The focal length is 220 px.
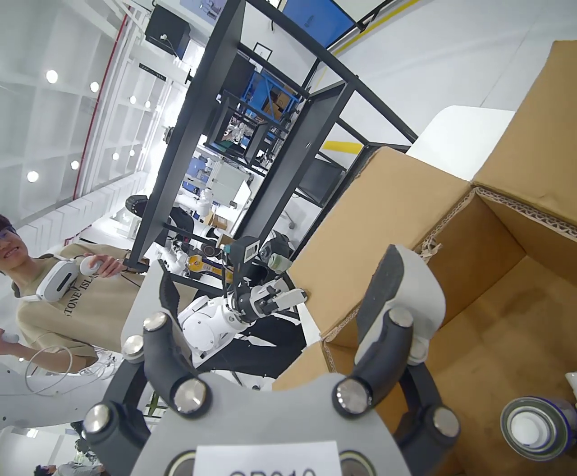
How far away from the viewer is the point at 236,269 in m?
0.388

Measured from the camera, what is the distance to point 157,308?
0.085 metres

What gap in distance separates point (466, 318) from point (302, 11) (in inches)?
158.29

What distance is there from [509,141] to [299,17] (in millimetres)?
4040

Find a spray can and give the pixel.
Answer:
(536,424)

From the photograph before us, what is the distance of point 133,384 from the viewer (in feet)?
0.236

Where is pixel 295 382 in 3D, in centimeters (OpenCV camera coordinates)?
(1.4, 18.4, 28.4)

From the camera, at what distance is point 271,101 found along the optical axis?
10.593ft

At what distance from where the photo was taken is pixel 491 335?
251 mm

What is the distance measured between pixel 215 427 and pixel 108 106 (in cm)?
538.1

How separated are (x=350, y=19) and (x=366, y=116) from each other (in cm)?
186.5

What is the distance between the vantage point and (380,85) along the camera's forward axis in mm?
1804

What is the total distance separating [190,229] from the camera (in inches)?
56.31

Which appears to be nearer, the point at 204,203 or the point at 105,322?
the point at 105,322

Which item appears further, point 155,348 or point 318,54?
point 318,54

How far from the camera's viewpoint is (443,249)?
220 mm

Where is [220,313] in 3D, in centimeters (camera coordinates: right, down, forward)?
(-11.3, 13.1, 39.0)

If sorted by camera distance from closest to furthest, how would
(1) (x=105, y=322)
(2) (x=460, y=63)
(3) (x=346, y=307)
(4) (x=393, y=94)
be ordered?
(3) (x=346, y=307) → (1) (x=105, y=322) → (2) (x=460, y=63) → (4) (x=393, y=94)
